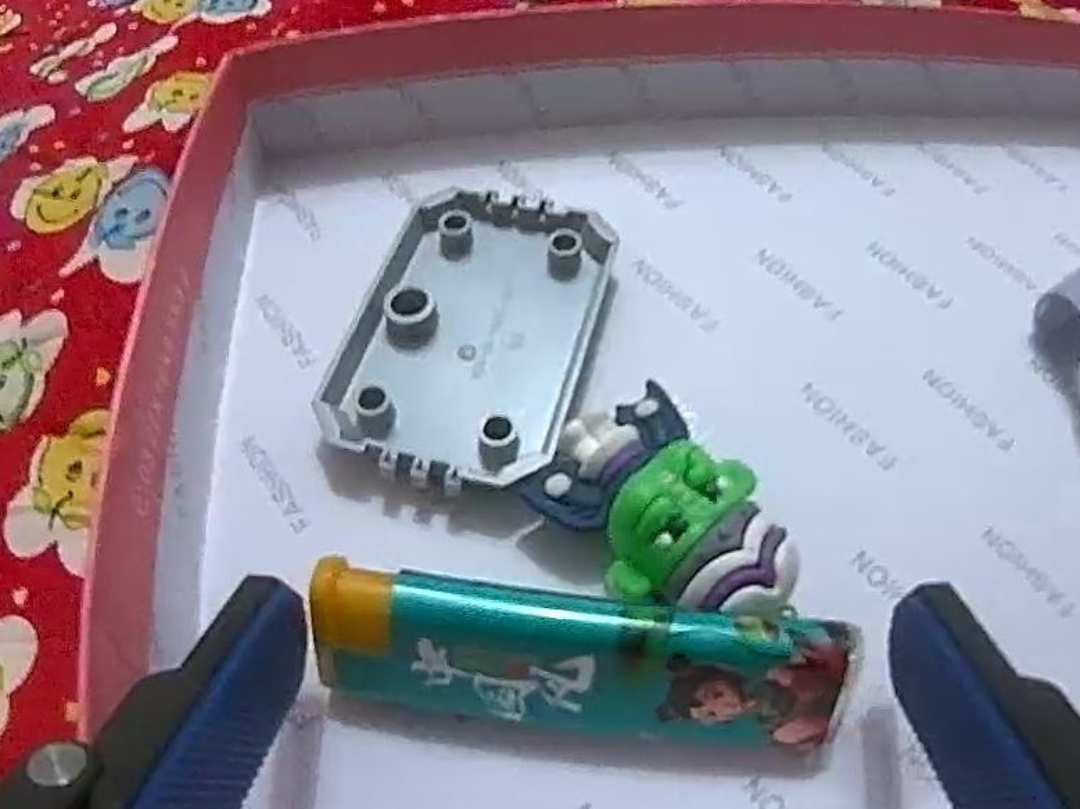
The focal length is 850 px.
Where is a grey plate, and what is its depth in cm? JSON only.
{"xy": [455, 373], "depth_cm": 15.8}
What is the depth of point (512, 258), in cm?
17.6
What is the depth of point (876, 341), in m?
0.170
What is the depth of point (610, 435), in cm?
14.0
